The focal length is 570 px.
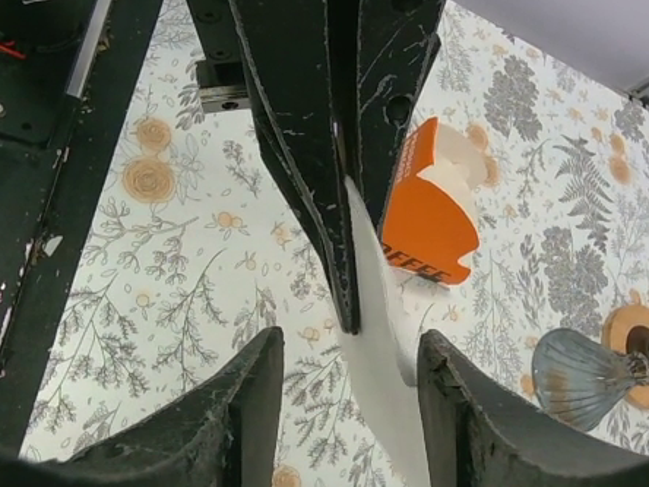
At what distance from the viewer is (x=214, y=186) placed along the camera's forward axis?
0.48 meters

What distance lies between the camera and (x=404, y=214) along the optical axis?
0.44 meters

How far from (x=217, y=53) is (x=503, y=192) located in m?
0.51

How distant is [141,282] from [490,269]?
0.34m

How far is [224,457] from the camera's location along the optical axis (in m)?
0.08

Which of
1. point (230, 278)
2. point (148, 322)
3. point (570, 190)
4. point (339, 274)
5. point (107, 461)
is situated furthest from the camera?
point (570, 190)

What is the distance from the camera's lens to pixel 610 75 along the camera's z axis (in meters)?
0.85

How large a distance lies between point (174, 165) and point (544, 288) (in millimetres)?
397

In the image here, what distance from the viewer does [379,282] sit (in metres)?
0.18

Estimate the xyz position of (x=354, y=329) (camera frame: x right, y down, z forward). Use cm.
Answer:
(1.0, 3.0, 19.6)

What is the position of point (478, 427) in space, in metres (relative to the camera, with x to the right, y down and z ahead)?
(0.023, 0.027, 0.083)

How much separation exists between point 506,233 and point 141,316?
1.255 ft

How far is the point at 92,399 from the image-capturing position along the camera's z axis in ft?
1.27

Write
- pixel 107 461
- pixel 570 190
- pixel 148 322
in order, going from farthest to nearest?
pixel 570 190 > pixel 148 322 > pixel 107 461

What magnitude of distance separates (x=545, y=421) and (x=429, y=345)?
1.82 inches

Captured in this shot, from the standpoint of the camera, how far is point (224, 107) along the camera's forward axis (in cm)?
21.3

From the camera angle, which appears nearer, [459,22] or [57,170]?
[57,170]

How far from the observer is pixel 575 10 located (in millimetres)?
758

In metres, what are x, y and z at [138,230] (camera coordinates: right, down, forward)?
(-0.140, -0.009, 0.440)

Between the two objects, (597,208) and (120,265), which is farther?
(597,208)

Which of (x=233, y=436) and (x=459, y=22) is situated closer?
(x=233, y=436)

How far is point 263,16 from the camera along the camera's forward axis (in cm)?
13.1

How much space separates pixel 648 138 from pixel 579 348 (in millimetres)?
378
